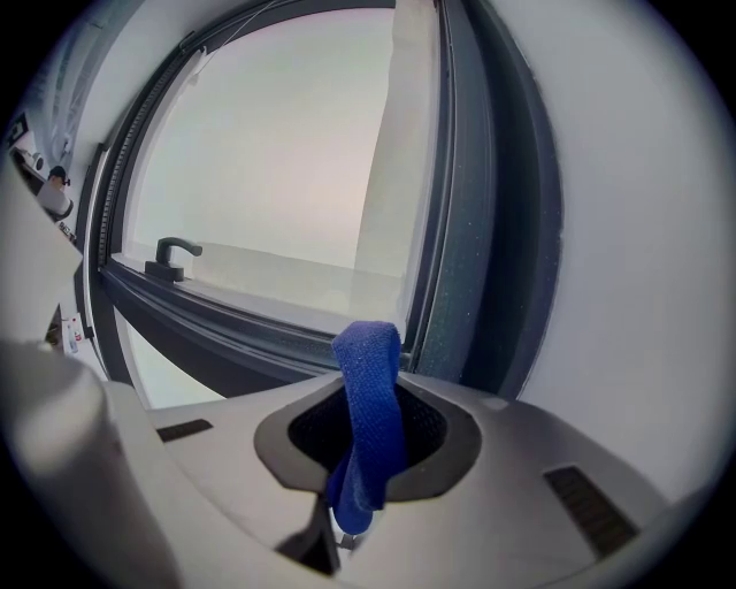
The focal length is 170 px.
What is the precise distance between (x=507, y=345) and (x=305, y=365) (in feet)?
0.444

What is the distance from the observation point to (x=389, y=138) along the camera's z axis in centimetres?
15.0

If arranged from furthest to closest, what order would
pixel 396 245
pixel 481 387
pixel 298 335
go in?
pixel 396 245, pixel 298 335, pixel 481 387

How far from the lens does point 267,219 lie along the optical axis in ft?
0.594

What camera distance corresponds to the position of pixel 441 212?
11.0 cm

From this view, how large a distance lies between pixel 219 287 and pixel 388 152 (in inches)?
10.68

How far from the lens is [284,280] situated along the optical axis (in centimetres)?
18.8

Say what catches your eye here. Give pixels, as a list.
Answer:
- cloth (369, 413)

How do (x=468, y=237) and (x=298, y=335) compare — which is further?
(x=298, y=335)

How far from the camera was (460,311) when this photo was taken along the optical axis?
93 millimetres

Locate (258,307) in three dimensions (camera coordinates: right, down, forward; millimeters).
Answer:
(-118, 19, 163)

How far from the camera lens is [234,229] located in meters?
0.187

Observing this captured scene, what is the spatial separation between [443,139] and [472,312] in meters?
0.139

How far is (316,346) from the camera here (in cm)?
13.1

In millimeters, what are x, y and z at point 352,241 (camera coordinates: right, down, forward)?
(-19, -51, 175)

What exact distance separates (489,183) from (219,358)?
252 mm

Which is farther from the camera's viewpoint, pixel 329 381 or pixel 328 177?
pixel 328 177

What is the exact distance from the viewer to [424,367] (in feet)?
0.332
